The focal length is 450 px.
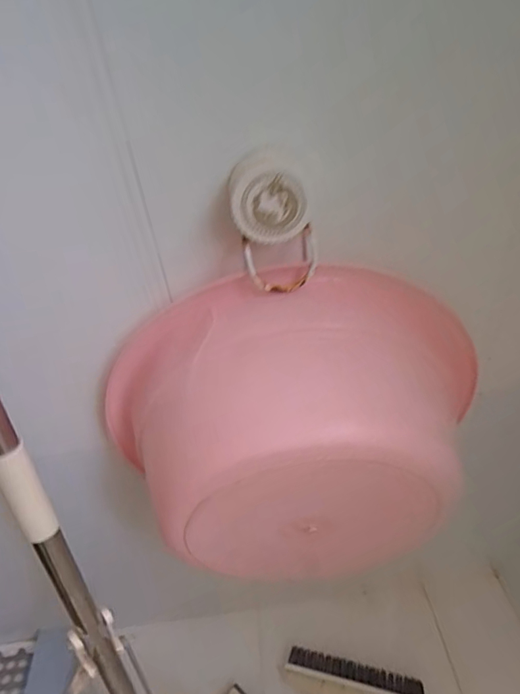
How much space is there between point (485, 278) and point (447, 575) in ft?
2.014

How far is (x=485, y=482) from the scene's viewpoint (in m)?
0.822

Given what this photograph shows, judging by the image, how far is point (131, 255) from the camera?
47.4 centimetres

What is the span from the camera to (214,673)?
761 mm

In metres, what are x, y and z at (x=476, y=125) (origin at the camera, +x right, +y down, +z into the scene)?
(0.159, -0.163, 0.333)

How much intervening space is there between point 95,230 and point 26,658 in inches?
31.42

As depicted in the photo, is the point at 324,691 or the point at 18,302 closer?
the point at 18,302

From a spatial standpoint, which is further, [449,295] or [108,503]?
[108,503]

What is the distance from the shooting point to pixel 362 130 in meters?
0.310

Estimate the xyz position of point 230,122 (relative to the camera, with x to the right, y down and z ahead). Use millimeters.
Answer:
(-22, -167, 336)

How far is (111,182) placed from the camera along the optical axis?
1.192 ft

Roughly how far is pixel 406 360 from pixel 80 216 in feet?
1.011

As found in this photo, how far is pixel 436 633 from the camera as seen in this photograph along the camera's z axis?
762 mm

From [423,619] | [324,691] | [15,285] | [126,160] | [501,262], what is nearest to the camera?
[126,160]

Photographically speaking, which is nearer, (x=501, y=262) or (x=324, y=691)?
(x=501, y=262)

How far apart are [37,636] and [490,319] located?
35.52 inches

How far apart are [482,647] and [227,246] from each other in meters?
0.777

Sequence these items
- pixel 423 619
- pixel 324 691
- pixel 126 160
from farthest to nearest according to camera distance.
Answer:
pixel 423 619 → pixel 324 691 → pixel 126 160

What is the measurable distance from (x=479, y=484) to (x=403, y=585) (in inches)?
8.91

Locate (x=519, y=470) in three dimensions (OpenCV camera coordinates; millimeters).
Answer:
(459, 218, 802)

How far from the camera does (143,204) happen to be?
0.400 m

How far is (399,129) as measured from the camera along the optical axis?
1.045ft

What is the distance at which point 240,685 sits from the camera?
0.749 meters
